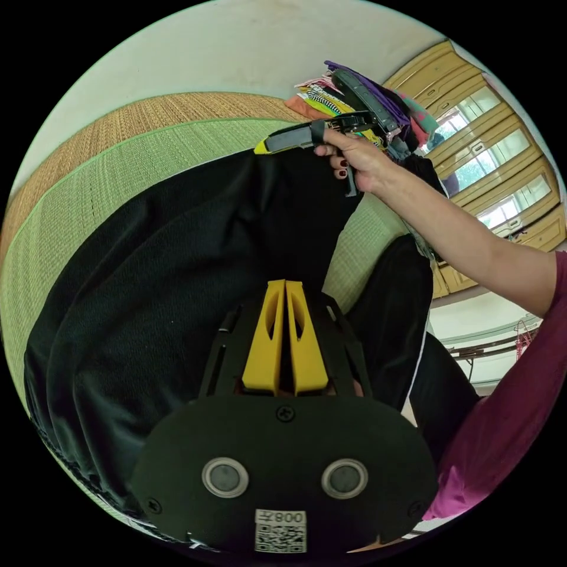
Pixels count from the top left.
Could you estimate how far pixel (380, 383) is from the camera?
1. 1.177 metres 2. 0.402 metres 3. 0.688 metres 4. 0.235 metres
4

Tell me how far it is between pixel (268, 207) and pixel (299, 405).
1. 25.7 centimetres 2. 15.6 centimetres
1

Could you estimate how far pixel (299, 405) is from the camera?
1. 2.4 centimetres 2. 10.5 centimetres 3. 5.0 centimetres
3

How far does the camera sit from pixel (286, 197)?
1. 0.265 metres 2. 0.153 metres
1

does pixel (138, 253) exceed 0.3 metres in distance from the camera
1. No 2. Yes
1

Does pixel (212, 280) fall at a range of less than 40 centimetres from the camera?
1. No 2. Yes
2

